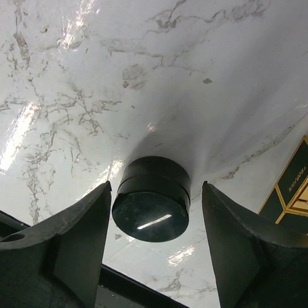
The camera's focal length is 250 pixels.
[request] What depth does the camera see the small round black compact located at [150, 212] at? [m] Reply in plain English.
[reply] The small round black compact located at [150, 212] lies at roughly 0.140 metres from the camera.
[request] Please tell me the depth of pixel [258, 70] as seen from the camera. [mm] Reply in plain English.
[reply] In this image, the depth of pixel [258, 70] is roughly 120 millimetres.
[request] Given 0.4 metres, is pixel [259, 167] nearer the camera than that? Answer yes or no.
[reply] Yes
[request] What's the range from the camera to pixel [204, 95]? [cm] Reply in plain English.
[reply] The camera sees pixel [204, 95] at a depth of 13.1 centimetres.
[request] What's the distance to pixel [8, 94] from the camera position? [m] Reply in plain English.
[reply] The z-distance from the camera to pixel [8, 94] is 0.146 metres.
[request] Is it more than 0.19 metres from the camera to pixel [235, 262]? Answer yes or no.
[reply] No
